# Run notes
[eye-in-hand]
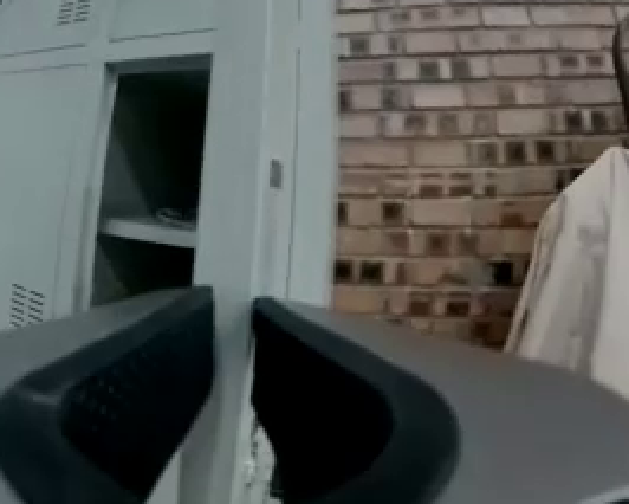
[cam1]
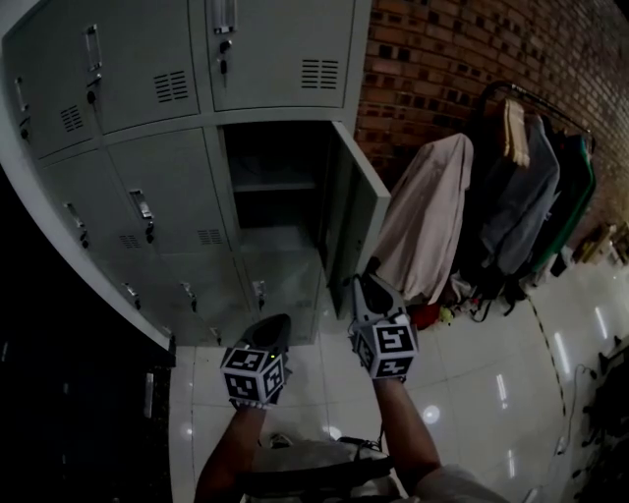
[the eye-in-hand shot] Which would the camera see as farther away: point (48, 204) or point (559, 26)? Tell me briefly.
My answer is point (559, 26).
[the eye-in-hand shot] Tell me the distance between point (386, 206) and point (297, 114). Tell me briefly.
approx 17.8 inches
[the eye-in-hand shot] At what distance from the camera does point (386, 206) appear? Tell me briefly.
29.9 inches, roughly.
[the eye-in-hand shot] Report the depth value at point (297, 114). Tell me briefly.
About 13.5 inches from the camera.
